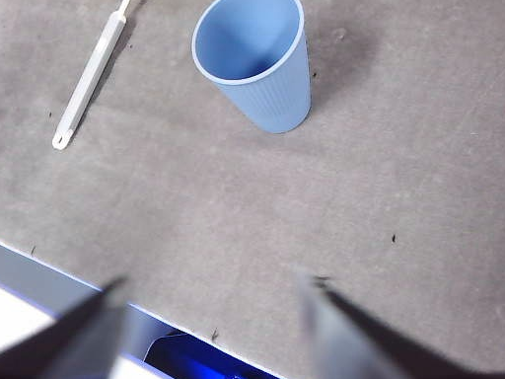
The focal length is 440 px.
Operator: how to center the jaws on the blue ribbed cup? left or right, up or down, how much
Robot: right: 0.026 m; up: 0.064 m
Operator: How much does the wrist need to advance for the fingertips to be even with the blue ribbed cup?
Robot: 0.275 m
